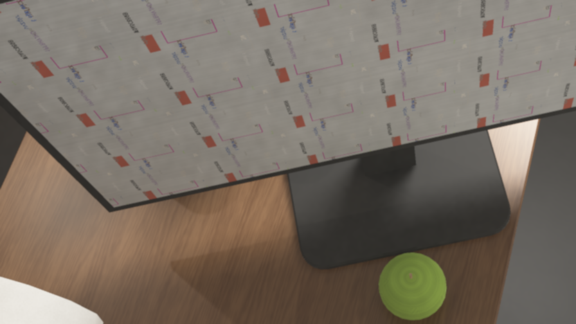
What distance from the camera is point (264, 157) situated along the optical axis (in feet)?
2.656

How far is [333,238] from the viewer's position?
888mm

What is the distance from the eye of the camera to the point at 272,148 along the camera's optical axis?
0.795 meters

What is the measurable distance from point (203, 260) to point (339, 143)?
0.214 m

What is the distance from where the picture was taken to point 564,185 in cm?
177.0

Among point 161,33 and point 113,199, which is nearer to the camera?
point 161,33

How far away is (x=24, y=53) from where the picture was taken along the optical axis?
1.977 ft

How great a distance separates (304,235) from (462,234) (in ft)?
0.533

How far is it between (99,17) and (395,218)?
1.374ft

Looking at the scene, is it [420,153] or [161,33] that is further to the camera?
[420,153]

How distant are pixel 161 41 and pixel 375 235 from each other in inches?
14.20

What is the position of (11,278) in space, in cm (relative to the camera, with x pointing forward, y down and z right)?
(94.5, 12.9, -30.6)

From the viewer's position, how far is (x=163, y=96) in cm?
68.4

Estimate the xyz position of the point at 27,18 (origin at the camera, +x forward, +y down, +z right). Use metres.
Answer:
(0.569, -0.096, -0.173)

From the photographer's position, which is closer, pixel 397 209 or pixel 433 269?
pixel 433 269

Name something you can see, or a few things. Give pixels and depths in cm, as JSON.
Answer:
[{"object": "monitor", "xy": [294, 105], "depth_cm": 73.0}]

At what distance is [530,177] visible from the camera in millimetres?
1790

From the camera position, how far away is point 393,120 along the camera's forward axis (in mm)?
783
